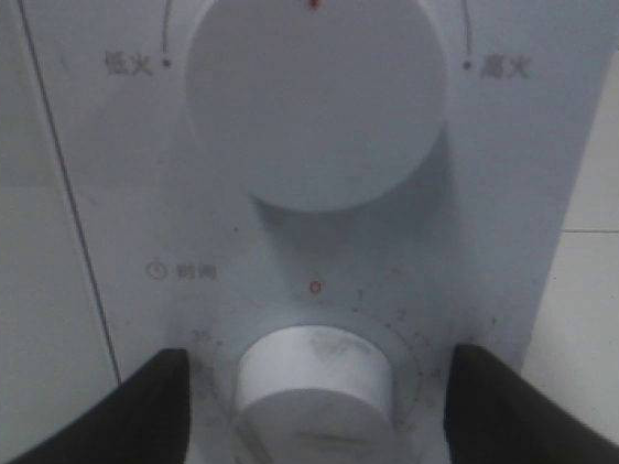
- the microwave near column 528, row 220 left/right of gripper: right
